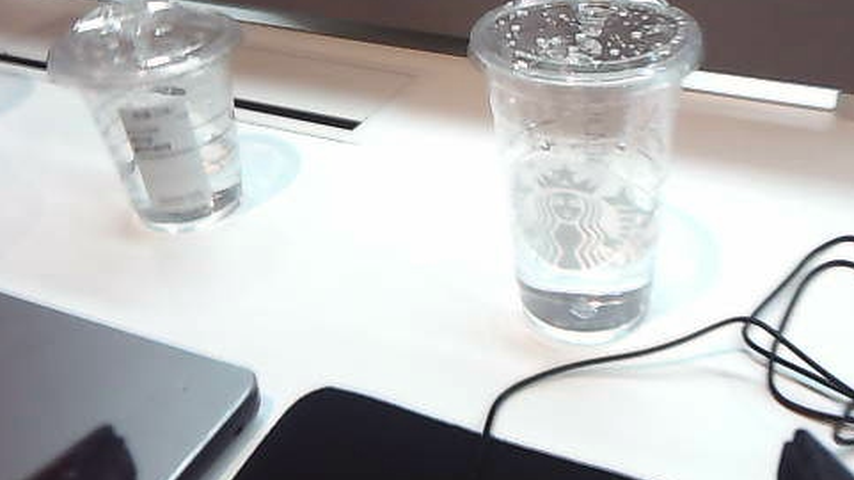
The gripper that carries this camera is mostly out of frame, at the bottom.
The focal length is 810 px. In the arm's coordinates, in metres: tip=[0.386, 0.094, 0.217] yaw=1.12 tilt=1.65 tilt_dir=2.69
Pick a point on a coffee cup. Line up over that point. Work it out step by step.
Coffee cup: at (583, 155)
Going straight down, the gripper lands: below the image
Gap right in the image: about 0.025 m
Gap up in the image: about 0.212 m
Image right, in the arm's axes = (cos(yaw), sin(yaw)) = (cos(1.12), sin(1.12)) = (0.436, 0.900)
Image up, in the arm's axes = (-sin(yaw), cos(yaw)) = (-0.900, 0.436)
Move = gap right * image right + gap up * image up = 0.025 * (0.436, 0.900) + 0.212 * (-0.900, 0.436) = (-0.180, 0.115) m
New position = tip + move = (0.386, 0.094) + (-0.180, 0.115) = (0.206, 0.209) m
Length of the move = sqrt((-0.180)^2 + 0.115^2) = 0.214 m
Lined up before moving (within 0.02 m)? 0.214 >= 0.02, so no
